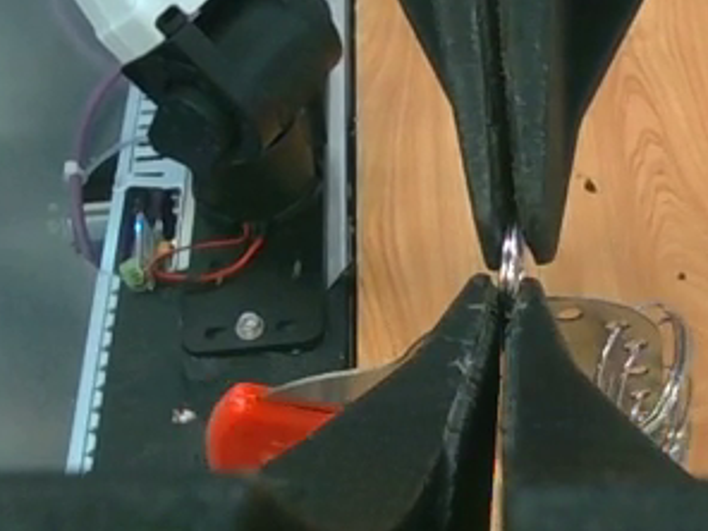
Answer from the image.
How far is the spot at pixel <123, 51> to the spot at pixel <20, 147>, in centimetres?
19.6
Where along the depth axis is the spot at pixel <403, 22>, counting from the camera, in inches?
25.5
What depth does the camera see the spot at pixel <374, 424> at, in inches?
3.6
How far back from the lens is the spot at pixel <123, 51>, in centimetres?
46.0
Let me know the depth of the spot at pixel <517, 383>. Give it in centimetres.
10.1
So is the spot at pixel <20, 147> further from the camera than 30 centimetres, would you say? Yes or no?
Yes
